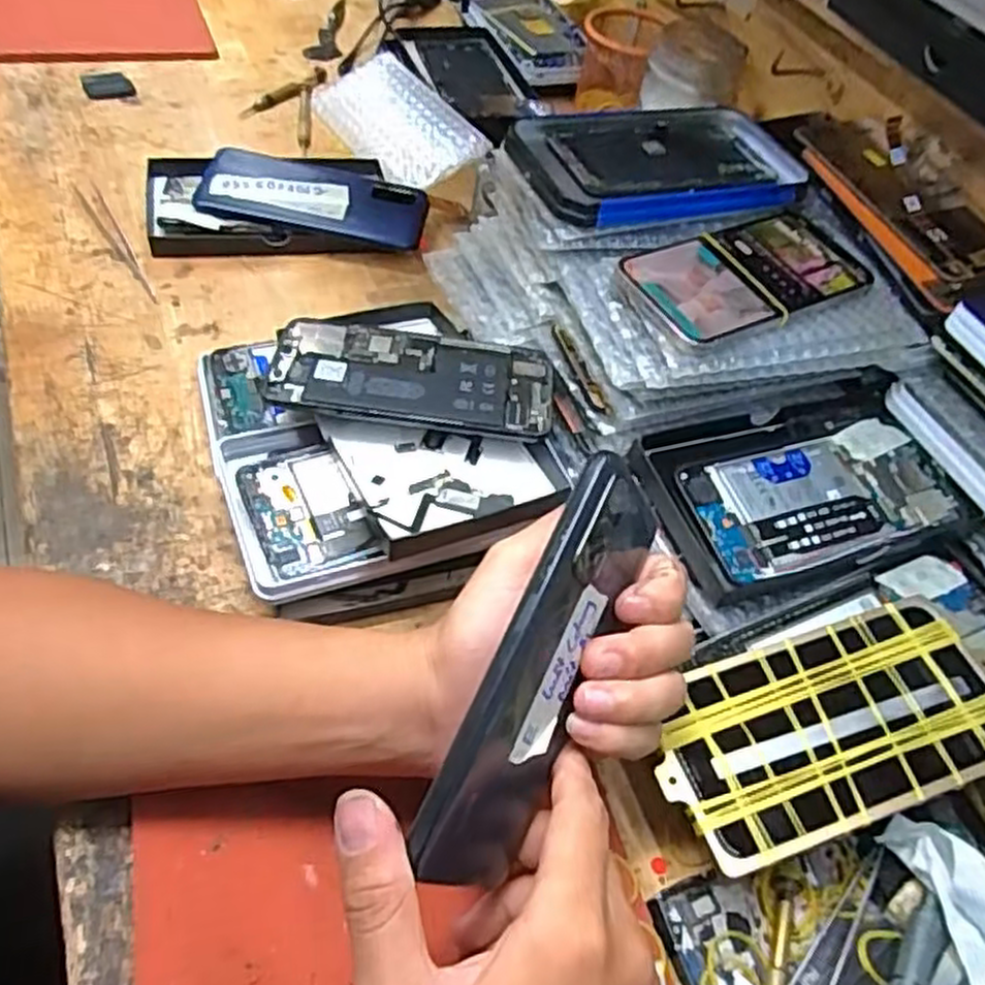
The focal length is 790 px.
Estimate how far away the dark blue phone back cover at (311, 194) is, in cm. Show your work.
Opposite edges: (203, 174), (424, 229)
True size ≈ 17.4 cm
Size in pixels = √((424 − 203)² + (229 − 174)²) = 228 px
Depth = focal length × true size ÷ size in pixels = 790 × 17.4 ÷ 228 = 60.3 cm
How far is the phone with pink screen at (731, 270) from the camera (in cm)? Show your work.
Opposite edges: (620, 262), (872, 283)
True size ≈ 13.9 cm
Size in pixels = √((872 − 620)² + (283 − 262)²) = 253 px
Depth = focal length × true size ÷ size in pixels = 790 × 13.9 ÷ 253 = 43.4 cm
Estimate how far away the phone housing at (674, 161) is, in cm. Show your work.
Opposite edges: (524, 177), (791, 155)
True size ≈ 16.4 cm
Size in pixels = √((791 − 524)² + (177 − 155)²) = 268 px
Depth = focal length × true size ÷ size in pixels = 790 × 16.4 ÷ 268 = 48.3 cm
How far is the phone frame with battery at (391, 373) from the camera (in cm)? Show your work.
Opposite edges: (271, 360), (552, 403)
True size ≈ 16.2 cm
Size in pixels = √((552 − 271)² + (403 − 360)²) = 284 px
Depth = focal length × true size ÷ size in pixels = 790 × 16.2 ÷ 284 = 45.1 cm
